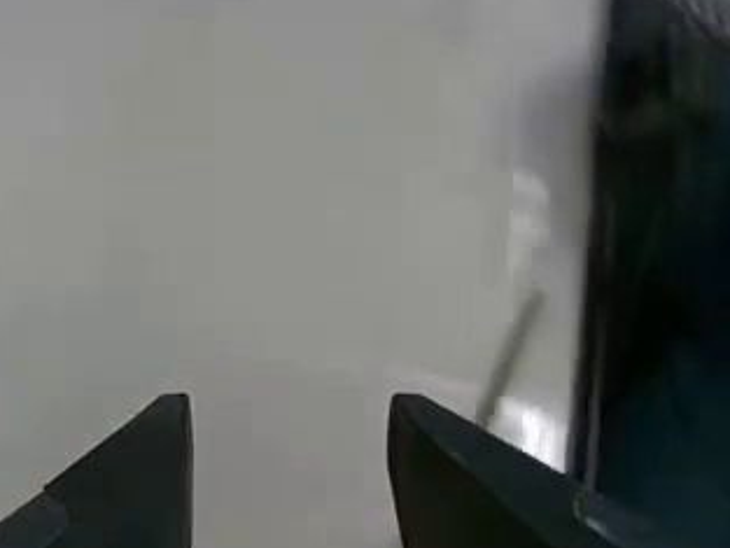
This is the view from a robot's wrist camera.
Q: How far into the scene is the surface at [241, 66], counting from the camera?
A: 0.288 m
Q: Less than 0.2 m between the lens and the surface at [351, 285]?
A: no
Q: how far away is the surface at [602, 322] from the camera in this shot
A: 0.381 m
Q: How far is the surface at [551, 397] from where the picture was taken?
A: 0.360 m
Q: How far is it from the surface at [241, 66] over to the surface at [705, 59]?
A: 0.208 m
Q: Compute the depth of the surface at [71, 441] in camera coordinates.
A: 0.234 m
